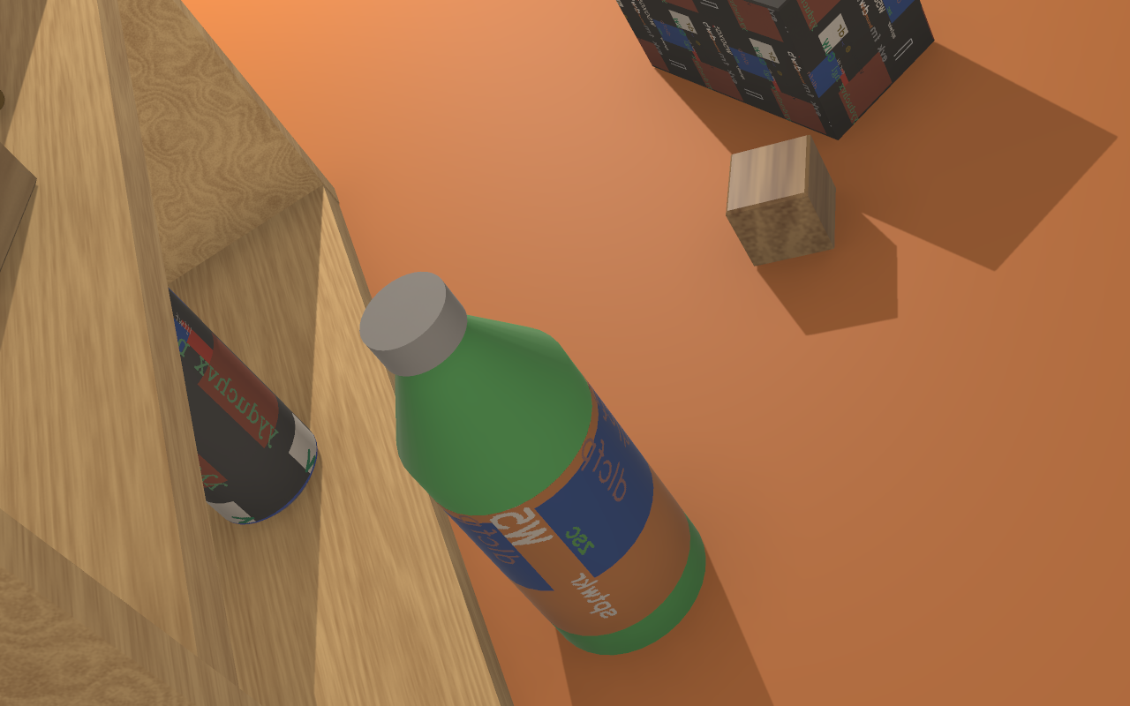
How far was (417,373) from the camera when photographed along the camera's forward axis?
1.455 ft

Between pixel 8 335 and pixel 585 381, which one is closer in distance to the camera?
pixel 8 335

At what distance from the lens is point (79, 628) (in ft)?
0.94

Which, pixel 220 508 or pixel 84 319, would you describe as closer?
pixel 84 319

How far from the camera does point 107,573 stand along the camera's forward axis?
1.170 ft

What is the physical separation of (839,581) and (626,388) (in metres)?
0.14

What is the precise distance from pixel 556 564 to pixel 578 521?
2.0 cm

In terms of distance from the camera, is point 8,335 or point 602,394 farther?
point 602,394

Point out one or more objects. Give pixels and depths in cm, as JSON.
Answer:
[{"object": "cube", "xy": [781, 201], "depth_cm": 58.9}]

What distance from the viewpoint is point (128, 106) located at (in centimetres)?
52.5

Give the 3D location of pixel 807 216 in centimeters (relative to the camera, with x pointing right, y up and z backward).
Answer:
(9.7, 5.4, -59.4)

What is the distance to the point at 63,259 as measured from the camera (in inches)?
18.05

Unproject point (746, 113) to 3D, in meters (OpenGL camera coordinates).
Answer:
(0.084, 0.111, -0.685)

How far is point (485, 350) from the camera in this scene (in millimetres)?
452

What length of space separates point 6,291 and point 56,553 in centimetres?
19.5

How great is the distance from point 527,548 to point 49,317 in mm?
165

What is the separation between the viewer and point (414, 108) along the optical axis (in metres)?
0.82

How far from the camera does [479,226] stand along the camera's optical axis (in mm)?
725
